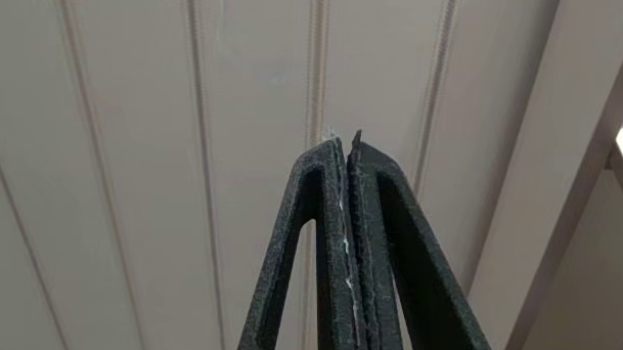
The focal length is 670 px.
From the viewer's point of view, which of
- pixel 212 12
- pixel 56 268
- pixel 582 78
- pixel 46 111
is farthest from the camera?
pixel 56 268

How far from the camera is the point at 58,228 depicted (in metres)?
0.760

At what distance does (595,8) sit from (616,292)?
438 mm

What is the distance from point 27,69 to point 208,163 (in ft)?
0.652

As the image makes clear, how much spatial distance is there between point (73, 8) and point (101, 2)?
0.028m

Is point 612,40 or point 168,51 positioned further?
point 168,51

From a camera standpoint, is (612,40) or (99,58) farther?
(99,58)

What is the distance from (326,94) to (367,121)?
52 mm

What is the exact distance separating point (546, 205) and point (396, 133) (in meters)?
0.181

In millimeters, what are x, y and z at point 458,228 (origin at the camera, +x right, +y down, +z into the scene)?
(165, 62, 757)

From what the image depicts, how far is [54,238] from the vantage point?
0.773m

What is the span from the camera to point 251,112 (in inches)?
25.80

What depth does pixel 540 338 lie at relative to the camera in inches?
33.83

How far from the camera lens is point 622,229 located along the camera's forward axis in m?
0.732

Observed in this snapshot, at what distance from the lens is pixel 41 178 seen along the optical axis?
71.0cm

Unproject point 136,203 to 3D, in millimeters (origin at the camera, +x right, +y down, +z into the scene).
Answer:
(-196, 32, 736)

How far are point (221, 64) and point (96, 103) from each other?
0.441 ft

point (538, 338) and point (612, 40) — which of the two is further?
point (538, 338)

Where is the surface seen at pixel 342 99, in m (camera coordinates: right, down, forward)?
(0.029, -0.072, 0.646)

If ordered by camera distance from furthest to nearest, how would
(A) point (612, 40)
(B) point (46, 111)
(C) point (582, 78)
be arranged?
(B) point (46, 111) → (C) point (582, 78) → (A) point (612, 40)

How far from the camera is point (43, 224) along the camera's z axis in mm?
757

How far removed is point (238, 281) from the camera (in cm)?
82.5

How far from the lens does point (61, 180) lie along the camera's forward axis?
0.713 m
